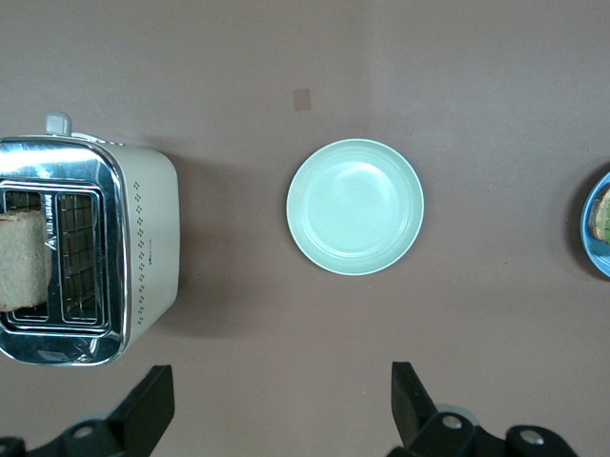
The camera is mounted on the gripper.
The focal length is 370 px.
(1) Find x, y, z, in metres, such that the slice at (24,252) is at the fingertip point plus (x, y, z) along the camera axes x right, y down, z forward.
Solution: (-0.279, -0.042, 0.209)
(2) I need the 3D location of the steel toaster in the camera's coordinate frame (x right, y down, z forward). What is it in metres?
Solution: (-0.205, -0.037, 0.371)
